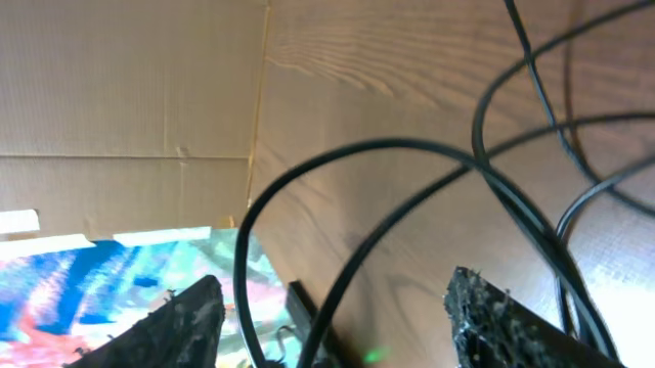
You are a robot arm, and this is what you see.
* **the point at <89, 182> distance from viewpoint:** 75.1 cm.
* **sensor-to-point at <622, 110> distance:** 20.9 cm.
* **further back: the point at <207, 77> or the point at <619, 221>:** The point at <207, 77>.
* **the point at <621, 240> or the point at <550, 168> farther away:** The point at <550, 168>.
